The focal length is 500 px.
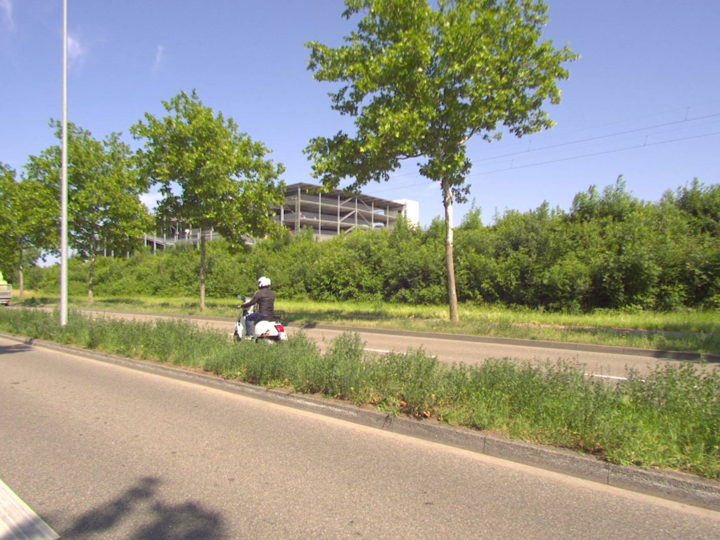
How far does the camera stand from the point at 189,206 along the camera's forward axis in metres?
28.7

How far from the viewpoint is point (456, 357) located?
10.4 meters

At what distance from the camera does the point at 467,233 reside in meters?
34.4

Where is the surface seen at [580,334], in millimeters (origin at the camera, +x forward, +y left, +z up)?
(12528, -5532, -1583)

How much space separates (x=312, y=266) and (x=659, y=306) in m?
23.9

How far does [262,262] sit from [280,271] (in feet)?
6.46

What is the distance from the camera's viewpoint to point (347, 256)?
3494 centimetres

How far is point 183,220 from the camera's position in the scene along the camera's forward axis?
93.3 feet

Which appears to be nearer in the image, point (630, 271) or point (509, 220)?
point (630, 271)

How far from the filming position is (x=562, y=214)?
30.3 meters

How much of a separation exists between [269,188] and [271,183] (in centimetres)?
35

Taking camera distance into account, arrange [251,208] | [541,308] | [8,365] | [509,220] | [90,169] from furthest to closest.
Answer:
[90,169] > [509,220] > [251,208] > [541,308] > [8,365]

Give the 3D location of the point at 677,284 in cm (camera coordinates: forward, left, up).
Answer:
(2151, -1363, -60)

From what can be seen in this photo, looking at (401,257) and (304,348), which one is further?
(401,257)

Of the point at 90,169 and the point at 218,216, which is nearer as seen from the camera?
the point at 218,216

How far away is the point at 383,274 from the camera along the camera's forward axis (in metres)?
32.7

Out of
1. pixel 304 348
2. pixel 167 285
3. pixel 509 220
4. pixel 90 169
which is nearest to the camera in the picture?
pixel 304 348

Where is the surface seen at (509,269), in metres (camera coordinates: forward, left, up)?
(25.72, -7.70, 0.01)

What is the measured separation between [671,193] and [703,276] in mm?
9659

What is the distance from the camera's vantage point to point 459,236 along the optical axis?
31985 mm

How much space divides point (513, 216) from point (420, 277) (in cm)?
960

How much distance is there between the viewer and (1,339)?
560 inches

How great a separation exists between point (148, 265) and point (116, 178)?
102 feet
